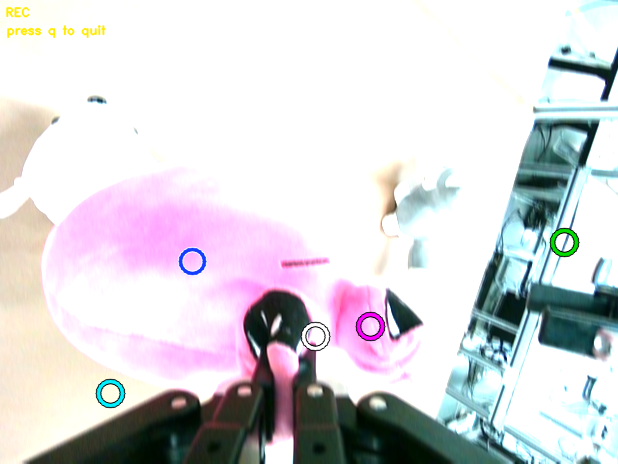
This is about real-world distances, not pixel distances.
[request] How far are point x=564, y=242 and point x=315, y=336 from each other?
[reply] Estimated: 171.8 centimetres.
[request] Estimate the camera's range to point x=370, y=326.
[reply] The depth is 16.8 centimetres.
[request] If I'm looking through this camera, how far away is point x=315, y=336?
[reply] Roughly 15.6 centimetres.
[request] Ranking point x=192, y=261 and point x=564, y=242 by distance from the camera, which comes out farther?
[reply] Farther: point x=564, y=242
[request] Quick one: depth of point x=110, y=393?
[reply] Depth: 53.2 centimetres.
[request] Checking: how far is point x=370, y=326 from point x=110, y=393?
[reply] Just about 51.6 centimetres.
